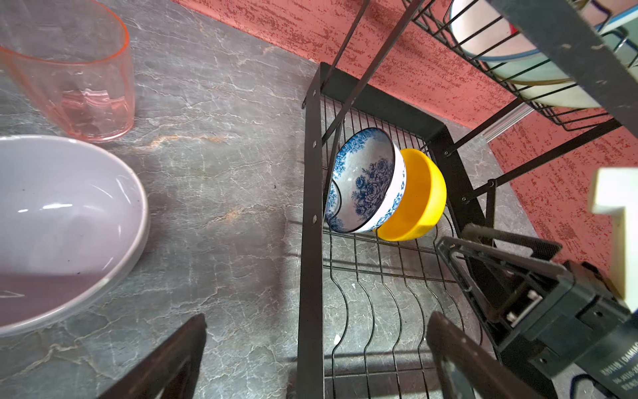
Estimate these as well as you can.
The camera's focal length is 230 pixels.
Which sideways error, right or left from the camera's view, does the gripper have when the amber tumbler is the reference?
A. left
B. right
B.
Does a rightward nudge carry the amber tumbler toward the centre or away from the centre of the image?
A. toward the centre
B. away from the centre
A.
